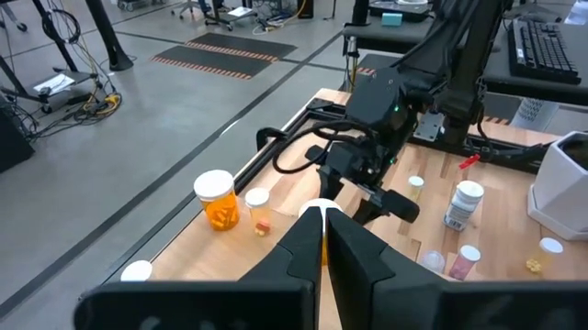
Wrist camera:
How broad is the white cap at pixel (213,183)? 4.4 cm
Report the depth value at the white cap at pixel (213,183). 34.2 cm
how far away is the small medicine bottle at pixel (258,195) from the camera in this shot 33.9 cm
